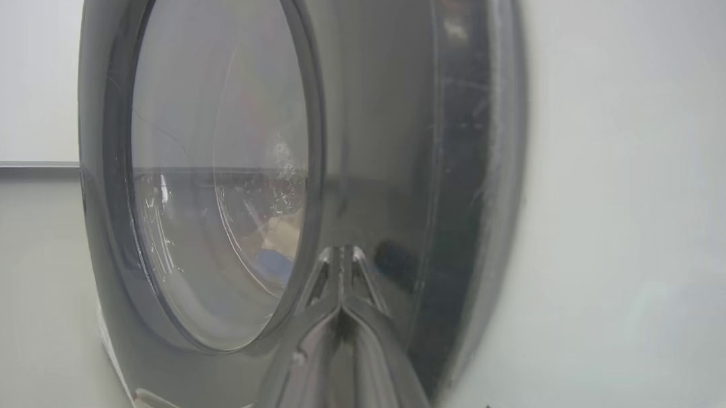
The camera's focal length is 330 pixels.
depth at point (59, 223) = 84.2 centimeters
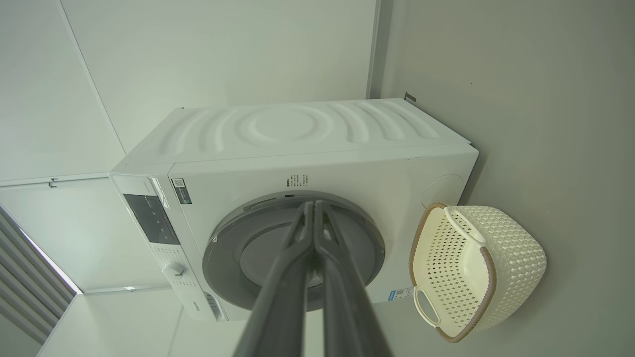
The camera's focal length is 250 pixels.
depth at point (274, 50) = 82.3 centimeters
